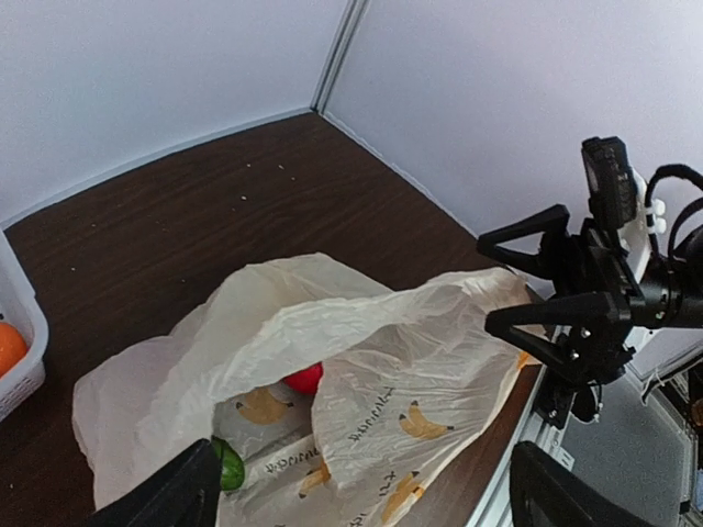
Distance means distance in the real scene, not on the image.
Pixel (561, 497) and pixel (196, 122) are 70.8 cm apart.
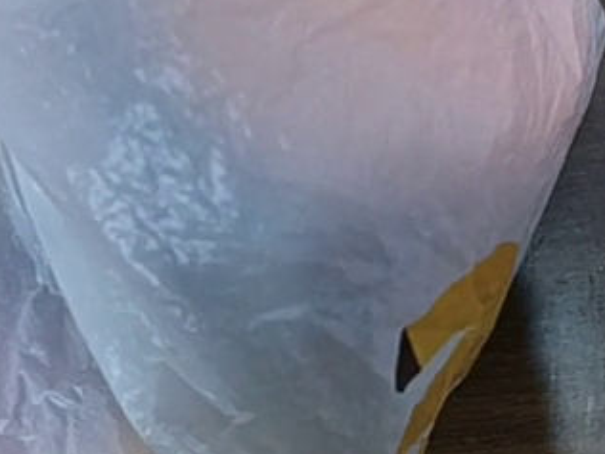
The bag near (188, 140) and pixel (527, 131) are 4.5 cm apart.
